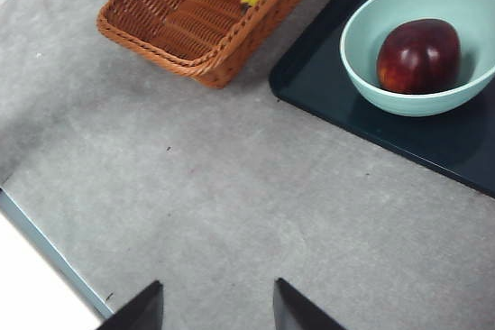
Going by the hand-eye camera, the hand must shift toward the plum up.
Measured against the claw, the plum lies right.
The approach depth from the fingertips to the plum is about 214 millimetres.
